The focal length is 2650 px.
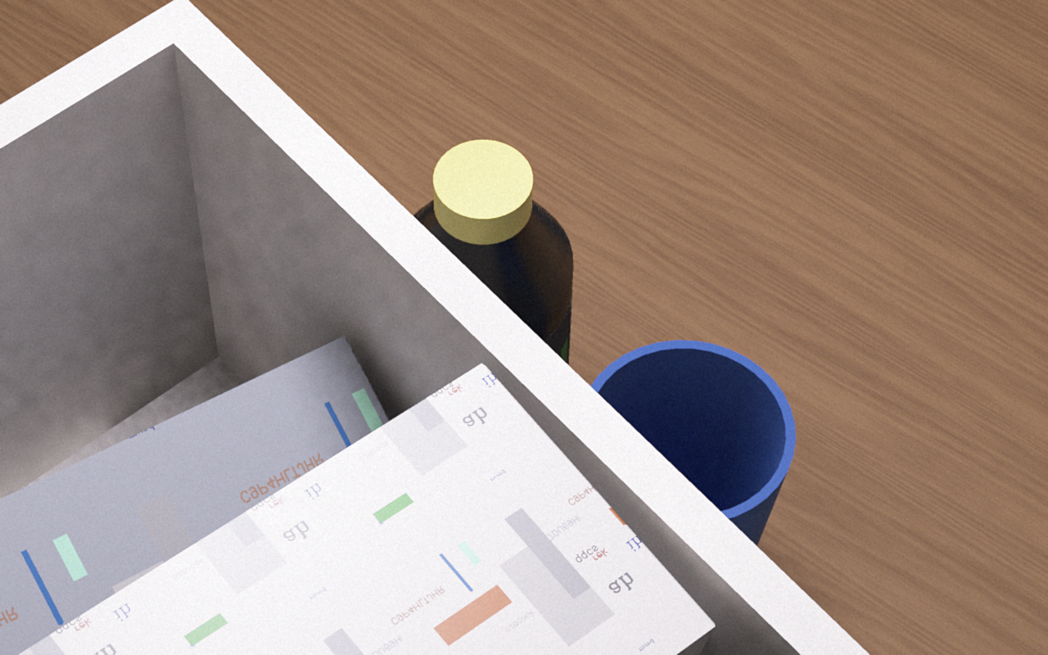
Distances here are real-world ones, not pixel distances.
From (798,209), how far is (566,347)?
0.488 ft

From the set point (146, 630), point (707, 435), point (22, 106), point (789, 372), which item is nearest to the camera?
point (146, 630)

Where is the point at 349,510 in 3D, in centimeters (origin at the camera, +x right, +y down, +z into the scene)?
(-4.5, 4.7, 68.7)

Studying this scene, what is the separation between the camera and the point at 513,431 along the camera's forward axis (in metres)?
0.71

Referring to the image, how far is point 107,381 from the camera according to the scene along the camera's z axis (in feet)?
2.90

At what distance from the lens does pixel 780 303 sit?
944 mm

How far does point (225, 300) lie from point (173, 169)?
0.07 meters

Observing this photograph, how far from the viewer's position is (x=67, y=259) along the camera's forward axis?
822mm

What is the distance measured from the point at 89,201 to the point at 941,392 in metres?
0.31

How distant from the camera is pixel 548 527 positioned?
695mm

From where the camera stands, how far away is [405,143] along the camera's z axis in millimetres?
983

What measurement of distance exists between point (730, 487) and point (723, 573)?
0.17 metres

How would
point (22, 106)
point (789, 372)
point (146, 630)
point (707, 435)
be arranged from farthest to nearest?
point (789, 372) → point (707, 435) → point (22, 106) → point (146, 630)

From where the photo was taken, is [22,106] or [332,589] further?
[22,106]

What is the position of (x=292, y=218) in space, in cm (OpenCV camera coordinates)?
(-6.9, -3.3, 78.9)

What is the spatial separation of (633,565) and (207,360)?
0.888 feet

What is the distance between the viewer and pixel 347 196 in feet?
2.48

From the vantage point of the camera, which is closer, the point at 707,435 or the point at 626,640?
the point at 626,640

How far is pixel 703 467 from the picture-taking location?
2.827 ft

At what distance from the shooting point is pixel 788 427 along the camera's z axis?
2.638 ft

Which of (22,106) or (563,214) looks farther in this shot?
(563,214)

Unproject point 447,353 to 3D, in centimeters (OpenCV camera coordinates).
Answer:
(-2.2, 0.7, 75.1)

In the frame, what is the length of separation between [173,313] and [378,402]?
4.70 inches
